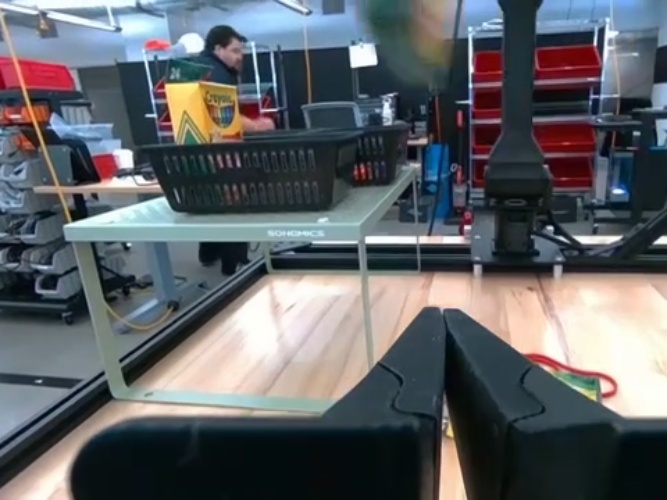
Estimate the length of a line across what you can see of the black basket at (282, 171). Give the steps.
Real size ≈ 15.3 cm
Edge pixels: (156, 174), (352, 169)
Size in the image = √((352 − 156)² + (174 − 169)²) = 196 px
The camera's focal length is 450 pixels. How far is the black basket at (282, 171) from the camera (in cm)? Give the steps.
Depth = focal length × real size ÷ size in the image = 450 × 15.3 ÷ 196 = 35.1 cm
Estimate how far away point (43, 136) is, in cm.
207.6
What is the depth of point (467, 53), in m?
3.615
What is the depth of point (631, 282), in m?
0.575
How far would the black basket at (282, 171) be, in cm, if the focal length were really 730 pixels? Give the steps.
Depth = focal length × real size ÷ size in the image = 730 × 15.3 ÷ 196 = 57.0 cm
